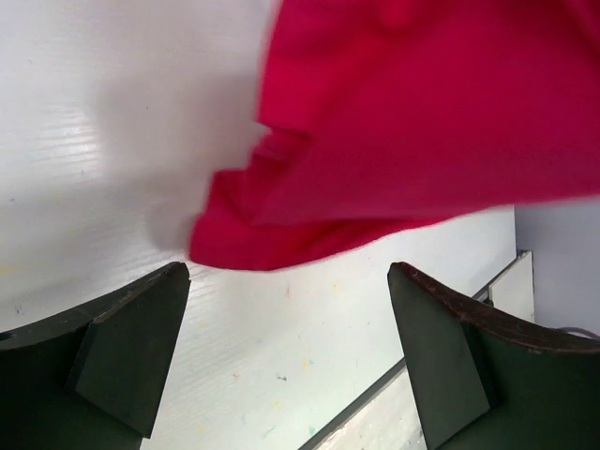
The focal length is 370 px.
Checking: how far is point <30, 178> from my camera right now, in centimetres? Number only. 17.4
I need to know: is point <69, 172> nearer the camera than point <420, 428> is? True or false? True
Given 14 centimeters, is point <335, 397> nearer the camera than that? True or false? False
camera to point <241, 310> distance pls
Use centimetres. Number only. 25.8
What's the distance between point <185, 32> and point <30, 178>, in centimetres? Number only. 12.2
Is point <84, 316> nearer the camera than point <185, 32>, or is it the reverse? point <84, 316>
